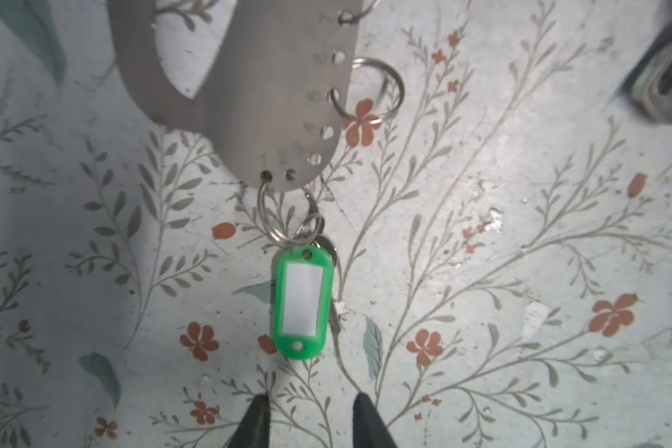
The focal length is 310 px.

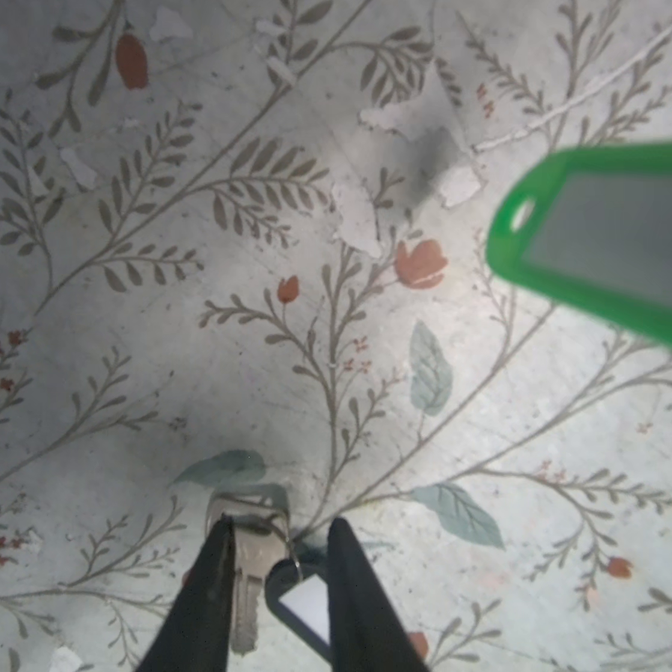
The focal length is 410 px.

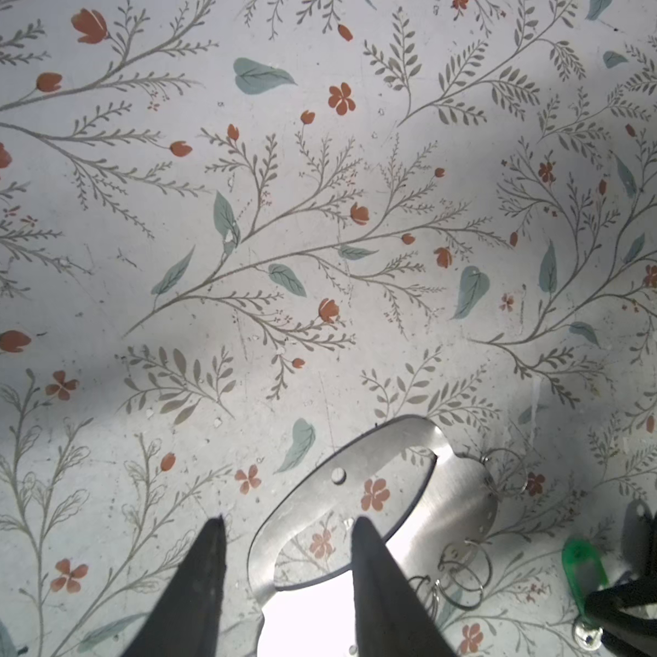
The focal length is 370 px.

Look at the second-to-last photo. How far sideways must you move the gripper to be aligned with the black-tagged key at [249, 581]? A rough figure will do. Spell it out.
seven millimetres to the left

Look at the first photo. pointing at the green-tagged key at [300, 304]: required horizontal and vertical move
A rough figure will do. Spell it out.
two millimetres to the left and ten millimetres up

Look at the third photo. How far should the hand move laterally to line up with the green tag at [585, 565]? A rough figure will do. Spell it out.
one hundred eighty-two millimetres to the right

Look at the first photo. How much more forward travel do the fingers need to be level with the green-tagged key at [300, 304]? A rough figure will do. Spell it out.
thirty-seven millimetres

